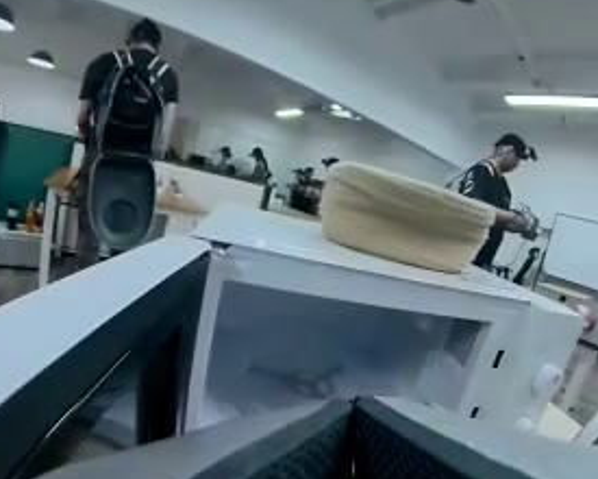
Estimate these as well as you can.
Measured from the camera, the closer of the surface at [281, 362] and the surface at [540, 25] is the surface at [281, 362].
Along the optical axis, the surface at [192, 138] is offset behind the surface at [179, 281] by 12.5 feet.
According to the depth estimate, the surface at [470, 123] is 15.8 feet from the camera.
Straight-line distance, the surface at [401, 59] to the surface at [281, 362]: 14.4 feet.
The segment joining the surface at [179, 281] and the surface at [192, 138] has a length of 13.8 feet.
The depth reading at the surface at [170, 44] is 11.2 feet.
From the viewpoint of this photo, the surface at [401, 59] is 12.5 feet away.
